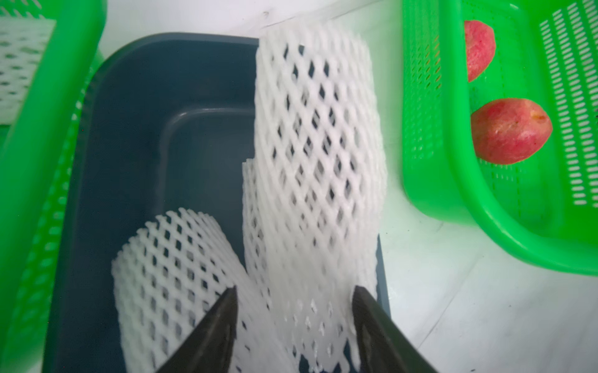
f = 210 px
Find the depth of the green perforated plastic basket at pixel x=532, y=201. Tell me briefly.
Around 0.230 m.

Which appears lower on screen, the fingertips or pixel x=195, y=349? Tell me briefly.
In the photo, pixel x=195, y=349 appears lower than the fingertips.

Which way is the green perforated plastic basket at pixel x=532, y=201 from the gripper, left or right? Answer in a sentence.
It's right for the green perforated plastic basket at pixel x=532, y=201.

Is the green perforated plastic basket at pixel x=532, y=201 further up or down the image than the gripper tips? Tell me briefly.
The green perforated plastic basket at pixel x=532, y=201 is further up in the image.

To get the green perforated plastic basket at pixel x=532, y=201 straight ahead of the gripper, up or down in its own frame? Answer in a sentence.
In the end effector's frame, pointing straight at the green perforated plastic basket at pixel x=532, y=201 requires the gripper to move down.

